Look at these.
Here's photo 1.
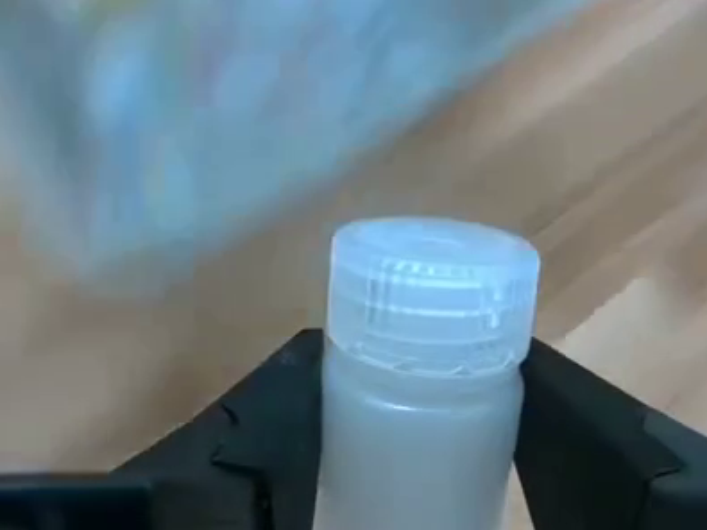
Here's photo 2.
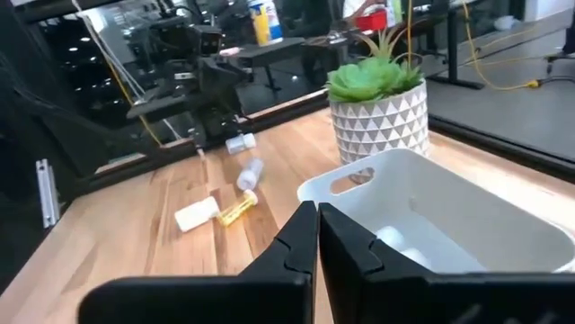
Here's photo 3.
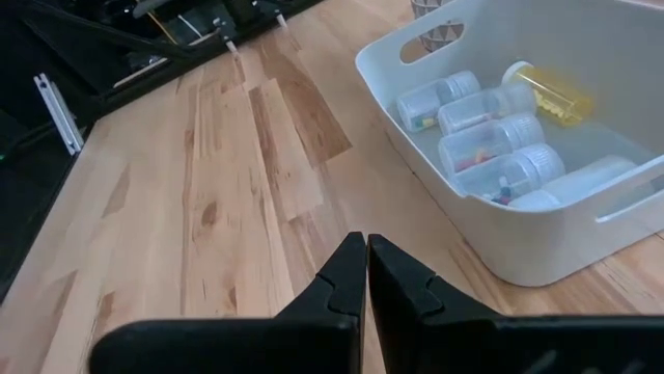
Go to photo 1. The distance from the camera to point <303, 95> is 23.6 centimetres.
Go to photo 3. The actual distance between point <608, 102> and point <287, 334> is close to 27.1 centimetres.
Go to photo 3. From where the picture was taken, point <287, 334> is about 3.4 centimetres away.
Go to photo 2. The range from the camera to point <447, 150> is 45.3 centimetres.
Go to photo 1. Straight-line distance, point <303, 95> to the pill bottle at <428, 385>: 17.8 centimetres.
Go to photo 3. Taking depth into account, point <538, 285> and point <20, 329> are 42.6 centimetres apart.
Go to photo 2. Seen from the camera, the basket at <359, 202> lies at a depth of 34.5 centimetres.
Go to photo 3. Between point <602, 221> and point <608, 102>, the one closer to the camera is point <602, 221>.
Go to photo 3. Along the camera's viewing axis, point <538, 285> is 17.7 centimetres out.
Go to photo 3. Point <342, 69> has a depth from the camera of 42.8 centimetres.
